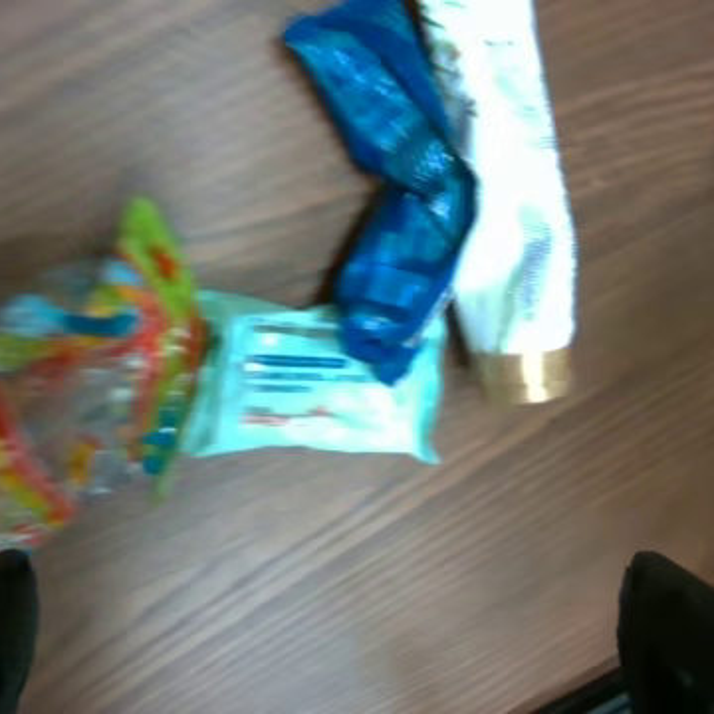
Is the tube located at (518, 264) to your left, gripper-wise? No
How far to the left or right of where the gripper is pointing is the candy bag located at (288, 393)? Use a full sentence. To line the gripper up with the candy bag located at (288, 393), it needs to move 14 millimeters to the left.
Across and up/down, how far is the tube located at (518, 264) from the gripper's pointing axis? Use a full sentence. It's 95 millimeters to the right and 22 millimeters down in the gripper's frame.
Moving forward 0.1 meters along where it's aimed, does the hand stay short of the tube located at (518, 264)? Yes
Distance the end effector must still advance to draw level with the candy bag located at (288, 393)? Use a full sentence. The remaining forward travel before the fingers are even with the candy bag located at (288, 393) is 192 millimeters.
